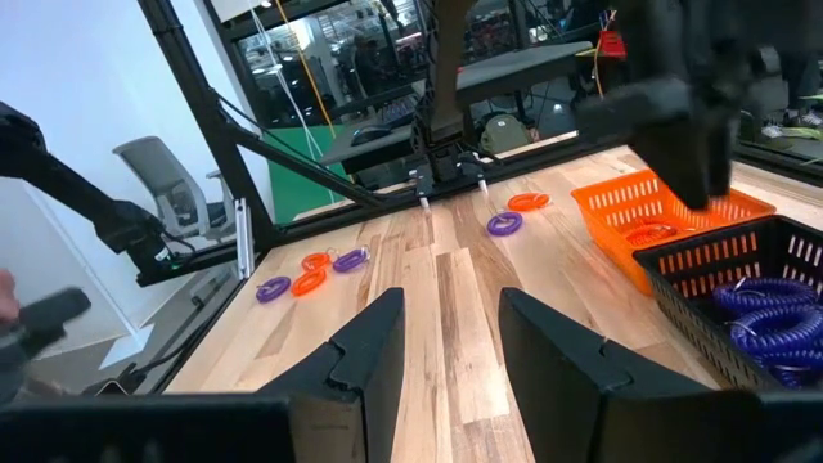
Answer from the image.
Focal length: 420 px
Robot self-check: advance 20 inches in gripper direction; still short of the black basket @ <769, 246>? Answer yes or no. no
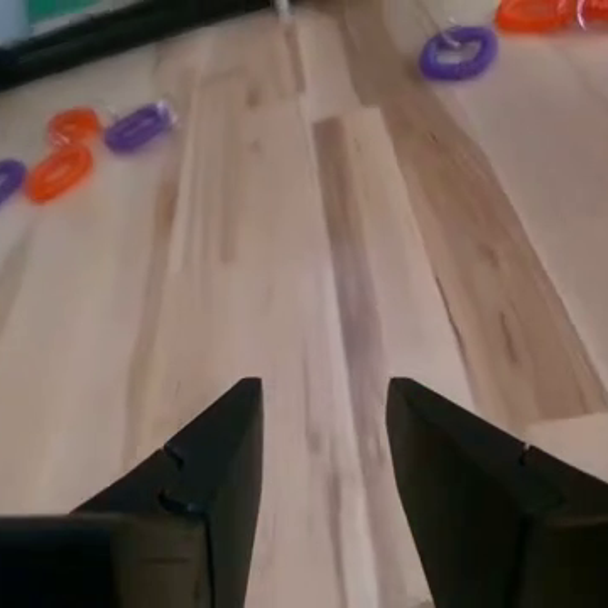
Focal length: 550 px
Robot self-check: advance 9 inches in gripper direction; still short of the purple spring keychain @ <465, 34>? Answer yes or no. yes
